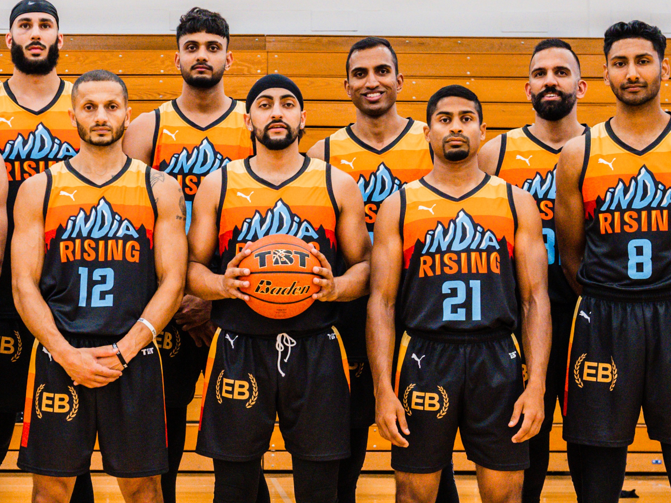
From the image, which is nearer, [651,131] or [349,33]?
[651,131]

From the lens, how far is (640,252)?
14.1 ft

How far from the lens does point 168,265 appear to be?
4.11 metres

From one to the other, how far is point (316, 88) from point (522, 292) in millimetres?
6447

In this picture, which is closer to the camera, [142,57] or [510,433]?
[510,433]

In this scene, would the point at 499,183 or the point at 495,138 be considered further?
the point at 495,138

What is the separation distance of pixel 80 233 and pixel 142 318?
405 millimetres

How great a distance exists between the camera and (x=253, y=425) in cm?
402

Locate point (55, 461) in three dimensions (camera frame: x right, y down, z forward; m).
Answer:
(-1.04, 0.78, 3.89)

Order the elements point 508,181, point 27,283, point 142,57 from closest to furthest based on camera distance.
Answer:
1. point 27,283
2. point 508,181
3. point 142,57

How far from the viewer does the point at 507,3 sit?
1072cm

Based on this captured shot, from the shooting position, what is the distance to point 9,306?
4.45 meters

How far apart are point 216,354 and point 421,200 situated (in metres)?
0.99

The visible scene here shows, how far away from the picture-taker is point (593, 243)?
437cm

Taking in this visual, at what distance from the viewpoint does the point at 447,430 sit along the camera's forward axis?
410 cm

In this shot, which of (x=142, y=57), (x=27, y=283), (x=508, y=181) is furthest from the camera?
(x=142, y=57)

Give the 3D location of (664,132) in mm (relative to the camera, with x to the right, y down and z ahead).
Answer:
(1264, -461, 4425)

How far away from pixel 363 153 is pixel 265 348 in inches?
46.6

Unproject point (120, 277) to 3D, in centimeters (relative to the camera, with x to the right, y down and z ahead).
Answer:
(-82, 10, 404)

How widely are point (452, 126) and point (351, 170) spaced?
70 cm

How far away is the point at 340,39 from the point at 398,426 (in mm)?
7003

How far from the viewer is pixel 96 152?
413cm

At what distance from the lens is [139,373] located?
398 cm
